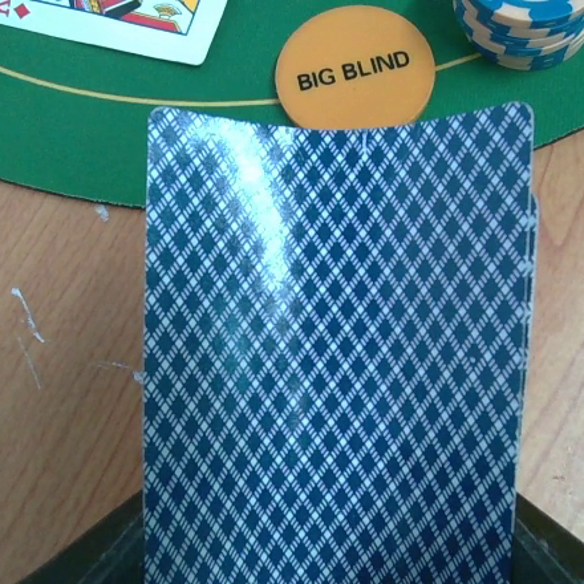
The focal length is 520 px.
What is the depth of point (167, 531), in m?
0.074
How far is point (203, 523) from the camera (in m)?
0.075
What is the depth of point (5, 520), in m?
0.141
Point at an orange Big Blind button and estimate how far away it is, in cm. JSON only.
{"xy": [356, 67], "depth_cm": 15.8}
